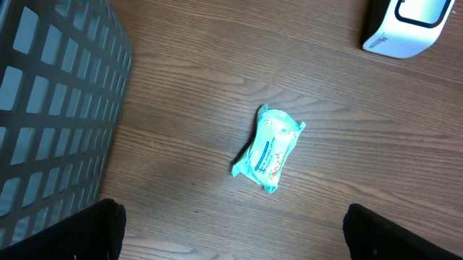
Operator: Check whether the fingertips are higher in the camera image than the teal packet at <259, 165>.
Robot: No.
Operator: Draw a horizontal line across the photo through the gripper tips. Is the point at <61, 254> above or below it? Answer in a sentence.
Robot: In the photo, the point at <61, 254> is below the gripper tips.
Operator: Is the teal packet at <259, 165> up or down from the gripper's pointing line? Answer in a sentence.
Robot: Move down.
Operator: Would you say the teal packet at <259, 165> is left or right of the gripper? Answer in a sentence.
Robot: It's right for the teal packet at <259, 165>.
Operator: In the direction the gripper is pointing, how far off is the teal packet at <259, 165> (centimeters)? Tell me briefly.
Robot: 22.4 cm along the approach axis.
